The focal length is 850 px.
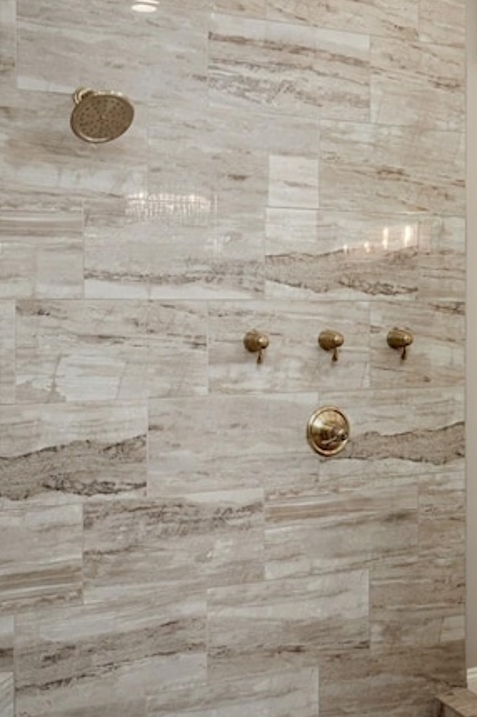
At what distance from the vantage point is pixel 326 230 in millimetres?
2356

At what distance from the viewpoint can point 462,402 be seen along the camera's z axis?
102 inches

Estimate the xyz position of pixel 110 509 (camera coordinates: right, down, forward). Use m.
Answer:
(-0.32, 0.38, 2.10)

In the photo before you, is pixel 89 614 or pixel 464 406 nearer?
pixel 89 614

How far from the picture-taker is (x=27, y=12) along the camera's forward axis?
195 cm

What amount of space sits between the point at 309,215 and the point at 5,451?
1.03 metres

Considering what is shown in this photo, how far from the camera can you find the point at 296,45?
2.30m

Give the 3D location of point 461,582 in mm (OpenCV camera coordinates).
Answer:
(646, 660, 2601)

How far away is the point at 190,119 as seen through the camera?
2.16m

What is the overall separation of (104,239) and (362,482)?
1009 mm

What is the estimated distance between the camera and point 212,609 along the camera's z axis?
2243 mm

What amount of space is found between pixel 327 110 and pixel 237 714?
165cm

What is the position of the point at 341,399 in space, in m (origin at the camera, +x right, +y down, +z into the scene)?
(0.28, 0.11, 2.40)

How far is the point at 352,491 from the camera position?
7.97 ft

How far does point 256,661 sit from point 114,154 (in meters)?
1.38

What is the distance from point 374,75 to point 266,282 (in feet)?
2.24

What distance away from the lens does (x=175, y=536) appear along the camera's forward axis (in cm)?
218

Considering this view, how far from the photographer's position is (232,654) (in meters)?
2.27

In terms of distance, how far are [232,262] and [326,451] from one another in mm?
585
